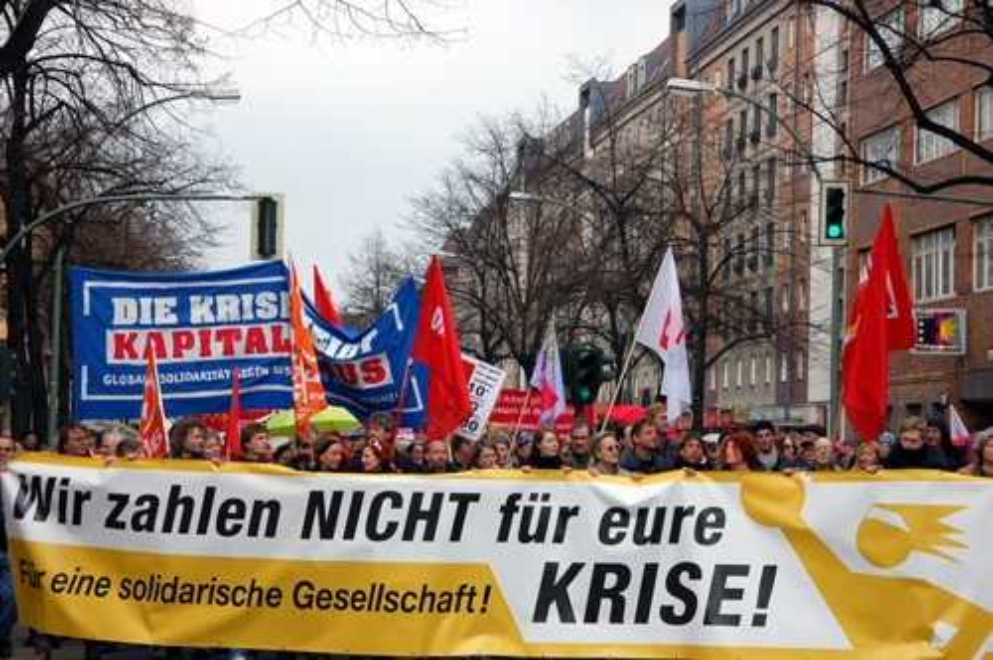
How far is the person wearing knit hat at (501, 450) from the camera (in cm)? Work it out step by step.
Opposite edges: (497, 433), (508, 468)
Physical span ≈ 28.1 cm
Span in pixels = √((508 − 497)² + (468 − 433)²) = 37 px
Focal length ≈ 1670 px
Distance = focal length × physical span ÷ span in pixels = 1670 × 28.1 ÷ 37 = 1268.3 cm
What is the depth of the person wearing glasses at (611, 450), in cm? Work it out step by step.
Opposite edges: (610, 431), (610, 475)
Physical span ≈ 30.0 cm
Span in pixels = 475 − 431 = 44 px
Distance = focal length × physical span ÷ span in pixels = 1670 × 30.0 ÷ 44 = 1138.6 cm
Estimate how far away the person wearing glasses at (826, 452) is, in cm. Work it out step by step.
Opposite edges: (824, 437), (824, 471)
Physical span ≈ 26.5 cm
Span in pixels = 471 − 437 = 34 px
Distance = focal length × physical span ÷ span in pixels = 1670 × 26.5 ÷ 34 = 1301.6 cm
